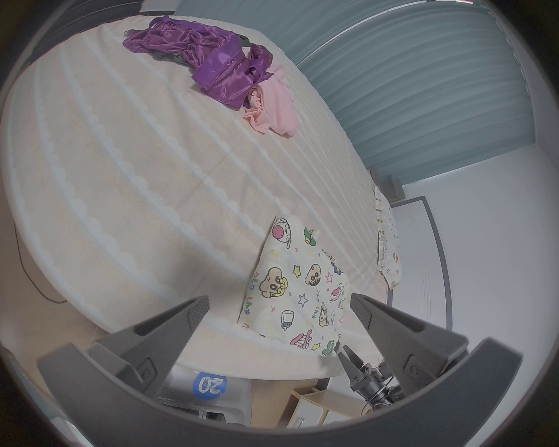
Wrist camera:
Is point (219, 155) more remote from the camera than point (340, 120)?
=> No
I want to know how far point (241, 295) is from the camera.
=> 20.7 cm
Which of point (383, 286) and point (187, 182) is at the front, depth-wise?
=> Point (187, 182)
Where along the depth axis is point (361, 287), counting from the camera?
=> 52.8 cm
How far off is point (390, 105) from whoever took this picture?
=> 91.8 cm
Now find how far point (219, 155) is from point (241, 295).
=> 23.0 cm
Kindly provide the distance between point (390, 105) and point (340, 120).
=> 49.6 cm
